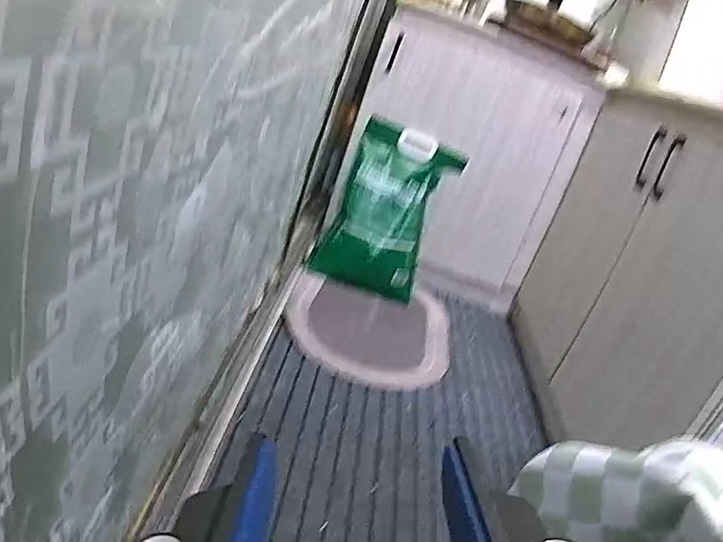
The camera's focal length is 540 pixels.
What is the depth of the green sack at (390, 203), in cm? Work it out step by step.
True size ~ 41.9 cm
Opposite edges: (357, 285), (420, 132)
Apparent size = sqrt((420 - 357)**2 + (285 - 132)**2) = 165 px
Distance = focal length * true size / apparent size = 540 * 41.9 / 165 = 137.1 cm
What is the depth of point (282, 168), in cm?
63.8
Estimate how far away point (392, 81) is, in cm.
124.0
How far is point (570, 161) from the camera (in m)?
1.28
